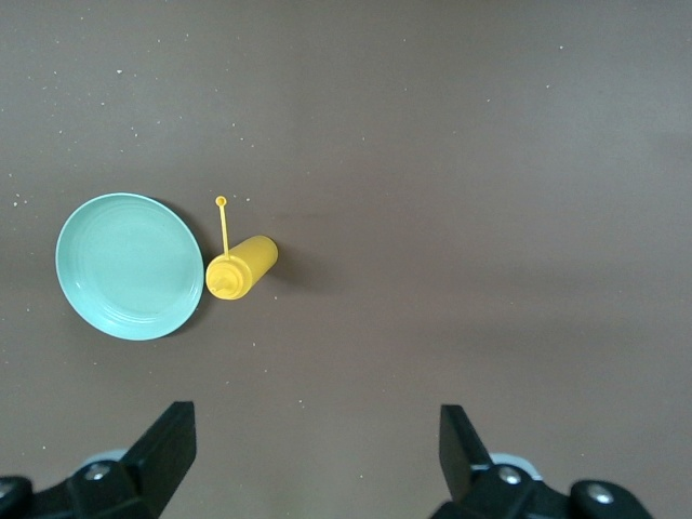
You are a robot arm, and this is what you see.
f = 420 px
depth to the surface at column 39, row 196: 557 millimetres
the surface at column 111, row 53 depth: 517 millimetres
the surface at column 642, row 159 observed depth: 522 millimetres
camera depth of the surface at column 24, row 131: 540 millimetres
depth to the surface at column 346, row 92: 518 millimetres
3D distance between the surface at column 397, row 348 and the surface at column 346, row 92: 344 millimetres
